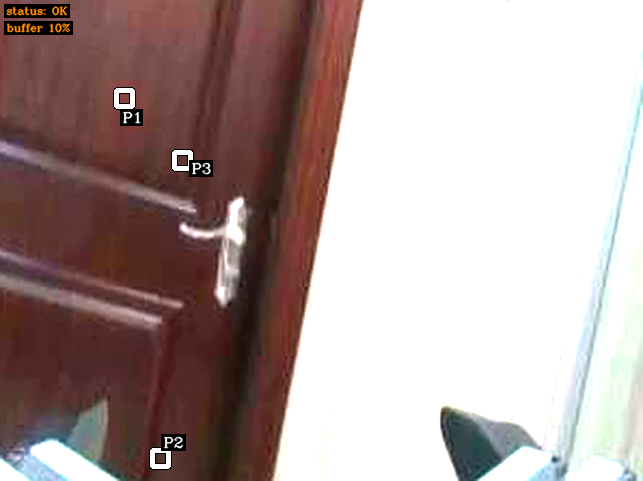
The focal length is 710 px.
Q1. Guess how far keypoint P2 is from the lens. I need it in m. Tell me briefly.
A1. Close to 1.26 meters.

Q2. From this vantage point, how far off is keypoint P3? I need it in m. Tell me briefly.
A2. About 1.24 meters.

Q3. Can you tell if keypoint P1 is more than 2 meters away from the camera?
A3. no

